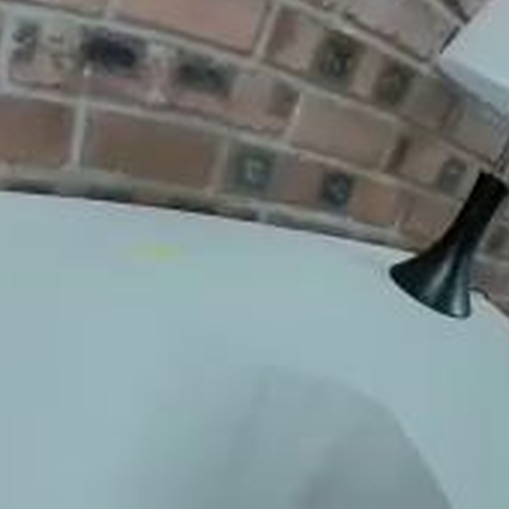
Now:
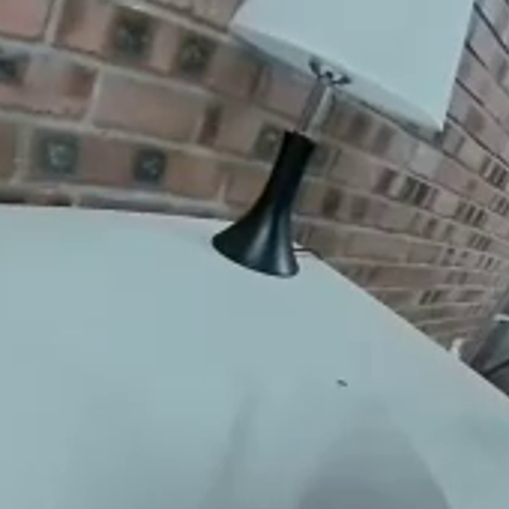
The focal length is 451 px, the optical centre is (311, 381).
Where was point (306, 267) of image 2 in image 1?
[478, 309]
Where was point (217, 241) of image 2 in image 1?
[394, 272]
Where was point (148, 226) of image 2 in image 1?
[325, 248]
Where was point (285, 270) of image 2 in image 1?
[459, 311]
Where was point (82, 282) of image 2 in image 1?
[280, 308]
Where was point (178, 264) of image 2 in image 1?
[352, 292]
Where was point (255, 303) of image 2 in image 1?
[439, 347]
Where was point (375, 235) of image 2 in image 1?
out of view
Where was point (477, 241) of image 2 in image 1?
out of view
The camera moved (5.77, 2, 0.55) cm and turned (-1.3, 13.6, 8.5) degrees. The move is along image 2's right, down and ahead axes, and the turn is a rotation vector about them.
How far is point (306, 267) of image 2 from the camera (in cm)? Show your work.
Match in image 1: (478, 309)
Lens distortion: too large to triangulate
Depth ~ 50.8 cm
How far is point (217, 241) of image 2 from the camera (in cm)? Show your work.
Match in image 1: (394, 272)
Lens distortion: too large to triangulate
Depth ~ 44.6 cm
